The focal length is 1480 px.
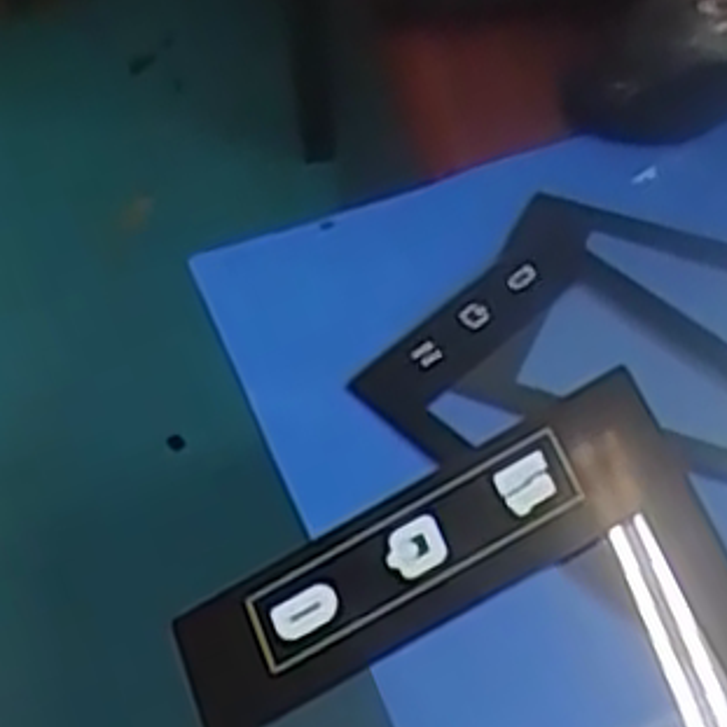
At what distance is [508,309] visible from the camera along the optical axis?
52.2 centimetres

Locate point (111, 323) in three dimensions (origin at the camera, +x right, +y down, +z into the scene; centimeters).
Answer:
(-26.8, -4.4, 162.0)

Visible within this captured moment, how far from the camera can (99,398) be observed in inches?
65.80

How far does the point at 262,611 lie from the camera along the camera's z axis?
28.6 cm

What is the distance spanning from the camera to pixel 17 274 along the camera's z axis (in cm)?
157.9

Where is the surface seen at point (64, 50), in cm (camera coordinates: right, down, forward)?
(-29.7, -31.3, 149.1)

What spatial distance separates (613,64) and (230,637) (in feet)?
1.184

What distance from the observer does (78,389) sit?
65.70 inches

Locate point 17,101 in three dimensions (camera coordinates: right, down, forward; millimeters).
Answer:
(-342, -261, 1495)

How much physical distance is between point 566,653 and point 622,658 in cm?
1.7

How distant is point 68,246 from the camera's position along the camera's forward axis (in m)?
1.547

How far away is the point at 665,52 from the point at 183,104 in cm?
96.0

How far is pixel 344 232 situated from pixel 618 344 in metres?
0.113

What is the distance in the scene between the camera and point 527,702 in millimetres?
437

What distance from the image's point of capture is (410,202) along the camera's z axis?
1.838 feet

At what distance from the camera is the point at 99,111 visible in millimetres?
1510
